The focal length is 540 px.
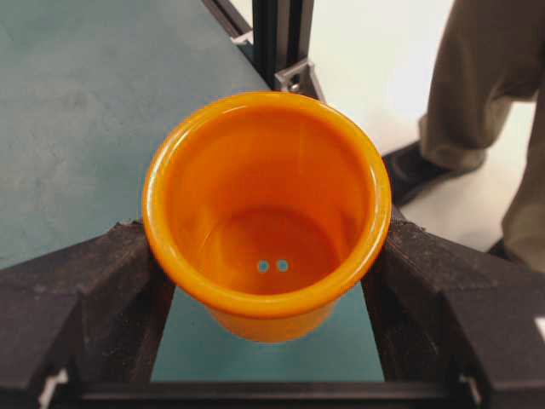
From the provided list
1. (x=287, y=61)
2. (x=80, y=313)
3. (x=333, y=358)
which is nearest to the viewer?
(x=80, y=313)

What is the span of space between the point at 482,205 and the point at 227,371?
0.925 metres

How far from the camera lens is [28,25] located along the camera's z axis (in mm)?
291

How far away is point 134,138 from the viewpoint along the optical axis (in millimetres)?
254

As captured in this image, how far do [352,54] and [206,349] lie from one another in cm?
98.4

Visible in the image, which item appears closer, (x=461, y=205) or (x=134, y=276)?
(x=134, y=276)

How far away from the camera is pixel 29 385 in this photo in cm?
8.5

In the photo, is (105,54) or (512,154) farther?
(512,154)

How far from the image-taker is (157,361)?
21.1cm

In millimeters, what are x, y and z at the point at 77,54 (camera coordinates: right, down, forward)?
(-96, -76, 280)

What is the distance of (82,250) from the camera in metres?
0.117

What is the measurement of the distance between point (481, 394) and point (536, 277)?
2.9cm

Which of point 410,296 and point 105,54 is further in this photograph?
point 105,54

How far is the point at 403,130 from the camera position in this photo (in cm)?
102.7

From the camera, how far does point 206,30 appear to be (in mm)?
284

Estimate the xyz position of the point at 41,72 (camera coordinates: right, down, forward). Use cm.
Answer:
(-11.2, -6.5, 27.4)

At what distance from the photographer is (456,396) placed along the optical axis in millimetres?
85

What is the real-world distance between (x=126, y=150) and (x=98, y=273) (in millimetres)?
153

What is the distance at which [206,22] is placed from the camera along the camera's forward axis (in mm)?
286

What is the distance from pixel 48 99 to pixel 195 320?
0.134 m

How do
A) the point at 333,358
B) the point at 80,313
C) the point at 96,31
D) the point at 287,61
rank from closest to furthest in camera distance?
the point at 80,313 < the point at 333,358 < the point at 287,61 < the point at 96,31

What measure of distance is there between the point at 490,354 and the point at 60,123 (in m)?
0.226

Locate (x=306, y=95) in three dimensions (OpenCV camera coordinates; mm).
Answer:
(22, -52, 264)
